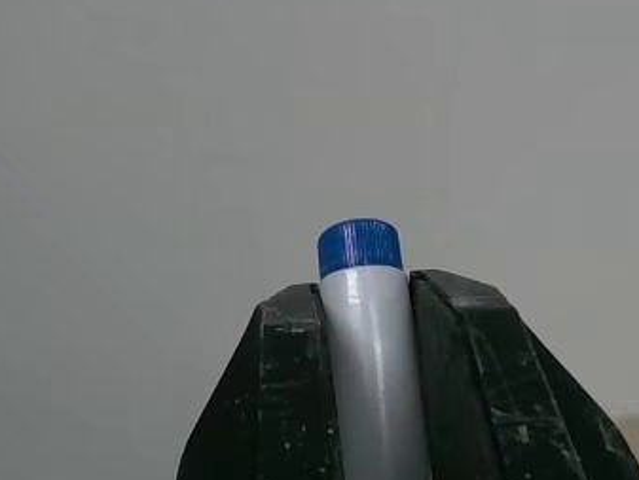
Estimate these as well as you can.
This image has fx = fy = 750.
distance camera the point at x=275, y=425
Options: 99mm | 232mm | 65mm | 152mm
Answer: 65mm
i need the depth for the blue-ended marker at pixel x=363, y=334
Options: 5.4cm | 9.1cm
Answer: 9.1cm
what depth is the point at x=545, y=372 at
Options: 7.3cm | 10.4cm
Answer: 7.3cm
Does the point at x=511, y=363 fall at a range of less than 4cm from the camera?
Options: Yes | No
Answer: No
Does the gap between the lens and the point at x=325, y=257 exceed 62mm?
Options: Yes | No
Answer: Yes
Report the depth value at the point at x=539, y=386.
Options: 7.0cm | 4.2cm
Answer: 7.0cm
